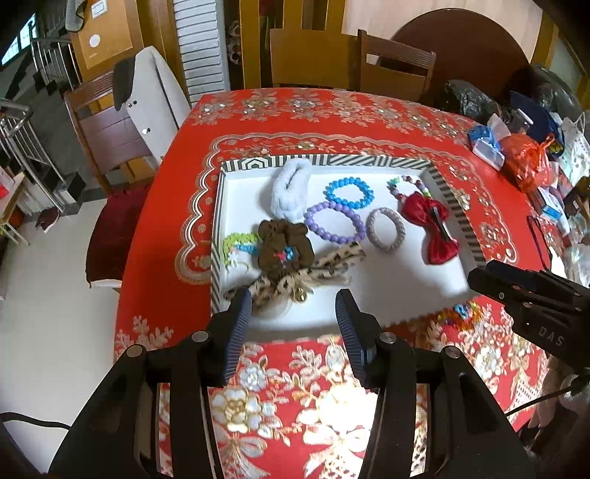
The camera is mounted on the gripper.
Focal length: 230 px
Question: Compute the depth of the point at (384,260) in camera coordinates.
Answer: 25.5 centimetres

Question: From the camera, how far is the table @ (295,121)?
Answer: 40.3 centimetres

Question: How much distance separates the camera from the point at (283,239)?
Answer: 23.3 centimetres

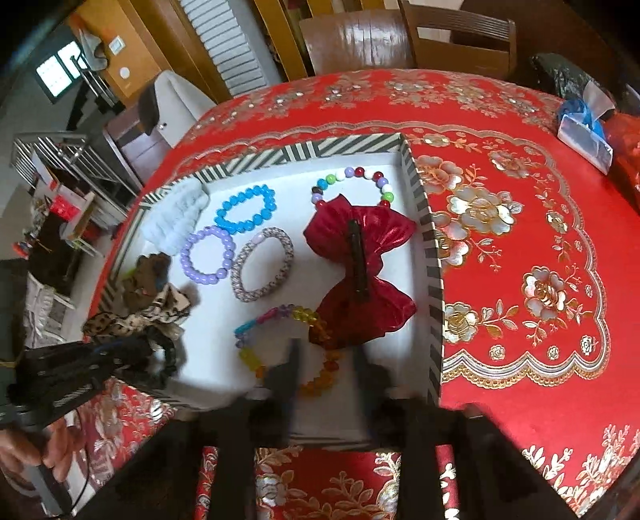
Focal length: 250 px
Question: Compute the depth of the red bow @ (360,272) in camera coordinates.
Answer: 14.8 centimetres

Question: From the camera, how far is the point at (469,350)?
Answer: 13.3 centimetres

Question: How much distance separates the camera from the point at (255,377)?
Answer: 15.8 centimetres

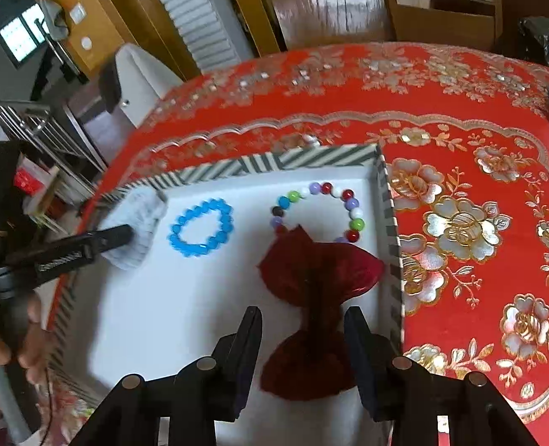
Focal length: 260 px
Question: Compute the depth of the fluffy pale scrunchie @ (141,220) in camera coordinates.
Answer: 23.2 centimetres

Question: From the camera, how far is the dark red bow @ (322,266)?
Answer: 14.9 centimetres

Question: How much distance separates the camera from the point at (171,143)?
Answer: 35.0 centimetres

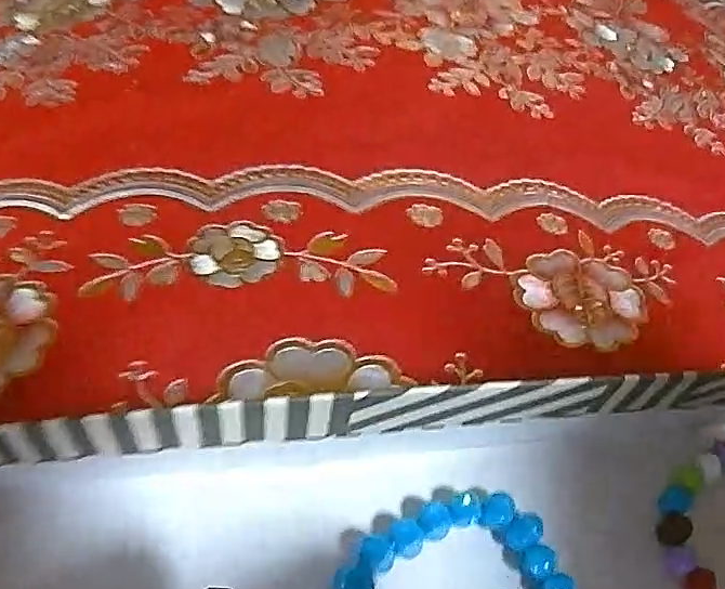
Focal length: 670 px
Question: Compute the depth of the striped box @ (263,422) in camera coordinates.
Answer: 14.8 centimetres

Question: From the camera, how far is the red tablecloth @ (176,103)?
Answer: 25.7 centimetres

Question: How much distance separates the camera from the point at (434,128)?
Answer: 26.7 centimetres

